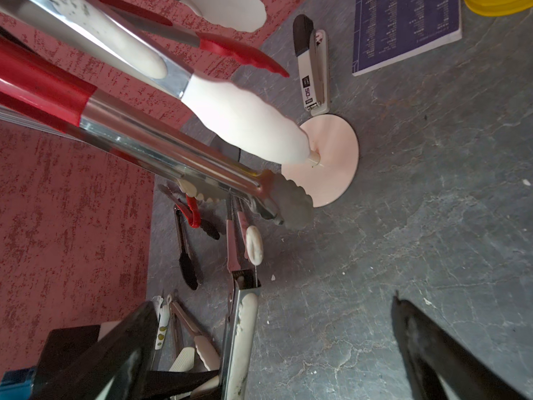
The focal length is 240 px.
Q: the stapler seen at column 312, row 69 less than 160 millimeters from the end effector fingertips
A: no
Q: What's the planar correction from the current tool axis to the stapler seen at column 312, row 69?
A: 60 millimeters to the right / 63 millimeters up
